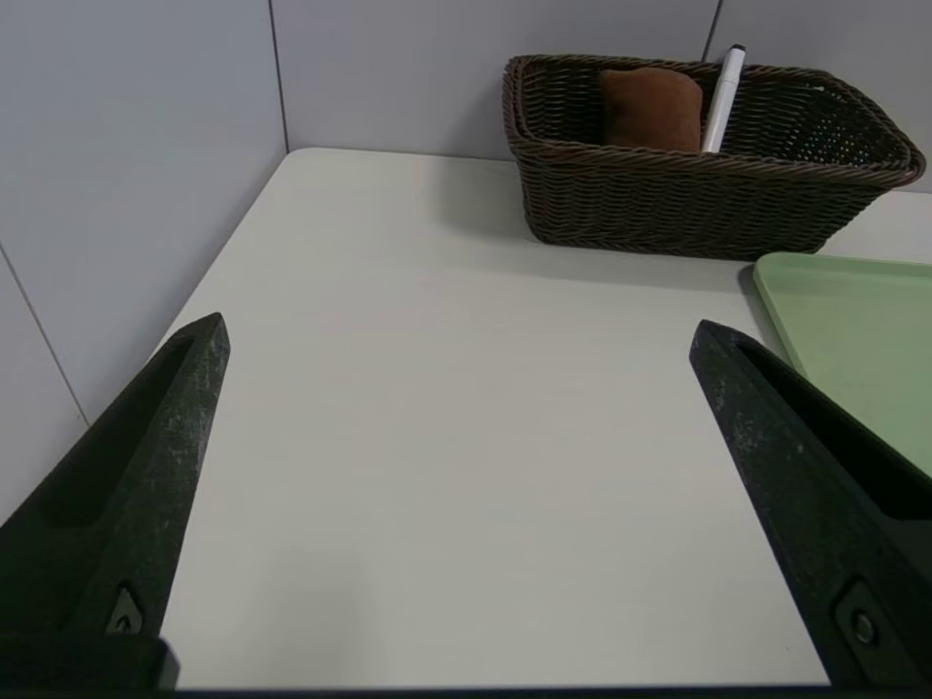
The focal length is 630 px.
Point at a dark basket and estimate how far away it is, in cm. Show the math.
Pixel: (695, 200)
Edges: (511, 148), (923, 172)
Apparent span = √((923 − 511)² + (172 − 148)²) = 413 px
Actual span ≈ 28.1 cm
Depth = focal length × actual span ÷ apparent span = 630 × 28.1 ÷ 413 = 42.9 cm
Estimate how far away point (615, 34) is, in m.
0.562
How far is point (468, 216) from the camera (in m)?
0.564
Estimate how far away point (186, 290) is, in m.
0.492
